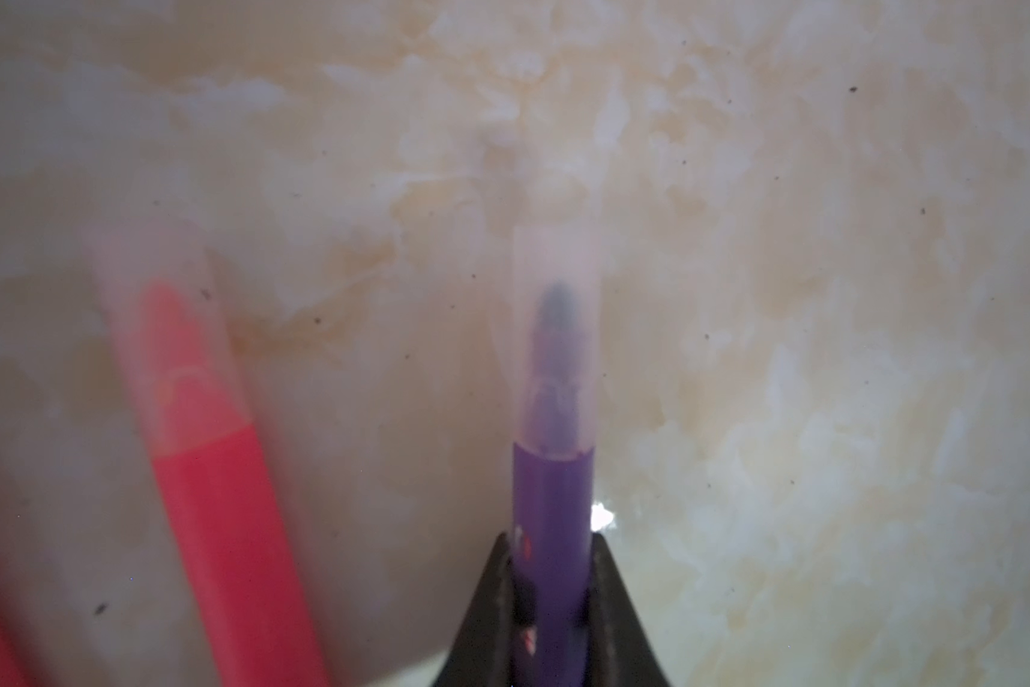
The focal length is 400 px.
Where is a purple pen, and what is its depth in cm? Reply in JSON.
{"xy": [552, 625], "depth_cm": 7.0}
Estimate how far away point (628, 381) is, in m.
0.105
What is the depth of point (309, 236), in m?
0.082
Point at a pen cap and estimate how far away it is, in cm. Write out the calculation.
Position in the image: (148, 257)
Edge pixels: (139, 222), (198, 446)
Size in the image = √((198 - 139)² + (446 - 222)²) = 232 px
True size ≈ 4.0 cm
Depth = focal length × true size / size in the image = 400 × 4.0 / 232 = 6.9 cm
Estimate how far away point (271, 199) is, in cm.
7.9
